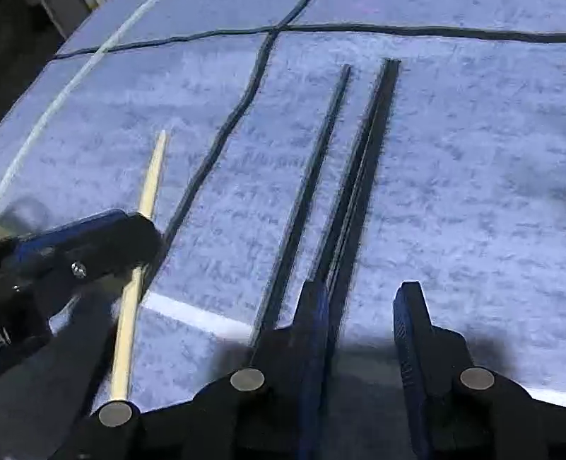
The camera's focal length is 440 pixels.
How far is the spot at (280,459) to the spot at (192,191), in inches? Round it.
Around 5 in.
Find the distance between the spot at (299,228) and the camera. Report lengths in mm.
Looks like 153 mm.
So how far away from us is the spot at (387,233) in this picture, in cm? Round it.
14 cm or so.
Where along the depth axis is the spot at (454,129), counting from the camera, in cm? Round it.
Around 15 cm.
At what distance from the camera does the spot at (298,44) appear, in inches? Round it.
About 8 in from the camera.
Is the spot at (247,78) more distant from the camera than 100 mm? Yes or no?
Yes
